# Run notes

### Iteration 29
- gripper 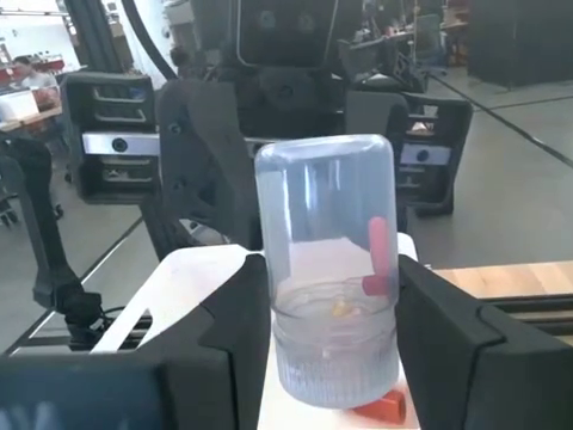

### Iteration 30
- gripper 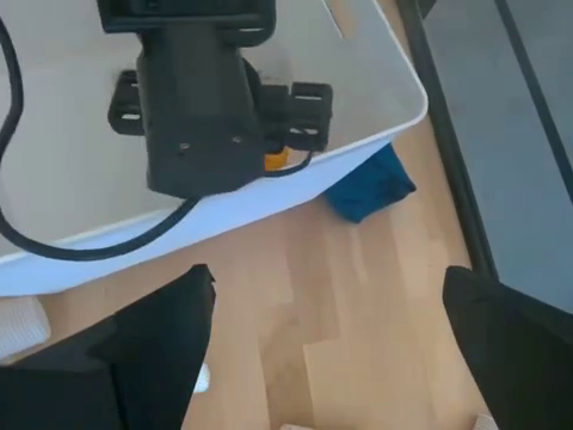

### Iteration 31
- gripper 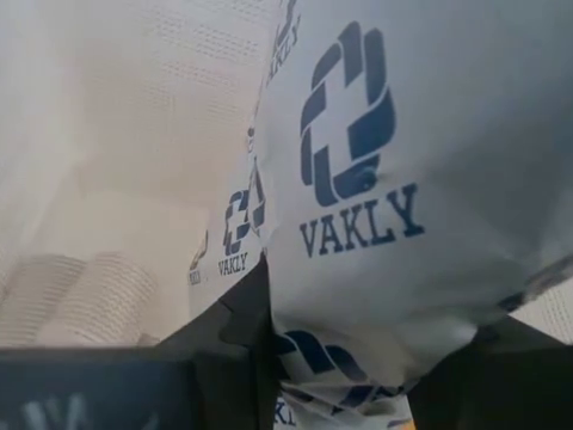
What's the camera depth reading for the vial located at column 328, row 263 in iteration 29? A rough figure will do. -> 0.1 metres.
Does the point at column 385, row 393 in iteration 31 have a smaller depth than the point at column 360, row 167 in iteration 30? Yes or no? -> Yes.
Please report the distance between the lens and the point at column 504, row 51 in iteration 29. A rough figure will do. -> 4.6 metres.
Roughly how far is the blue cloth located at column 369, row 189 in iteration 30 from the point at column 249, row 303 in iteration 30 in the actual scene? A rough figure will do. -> 0.2 metres.
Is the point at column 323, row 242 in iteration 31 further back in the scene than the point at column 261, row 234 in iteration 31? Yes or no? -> No.
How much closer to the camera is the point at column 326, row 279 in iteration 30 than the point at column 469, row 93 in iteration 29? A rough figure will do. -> 4.6 metres.
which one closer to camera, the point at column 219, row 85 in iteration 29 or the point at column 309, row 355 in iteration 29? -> The point at column 309, row 355 in iteration 29.
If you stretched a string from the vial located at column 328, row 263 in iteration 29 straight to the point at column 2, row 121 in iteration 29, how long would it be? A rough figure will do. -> 4.2 metres.
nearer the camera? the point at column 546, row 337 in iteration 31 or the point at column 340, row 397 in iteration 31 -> The point at column 546, row 337 in iteration 31.
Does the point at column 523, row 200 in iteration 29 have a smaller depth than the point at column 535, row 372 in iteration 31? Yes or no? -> No.
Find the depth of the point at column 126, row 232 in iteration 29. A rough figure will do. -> 3.4 metres.
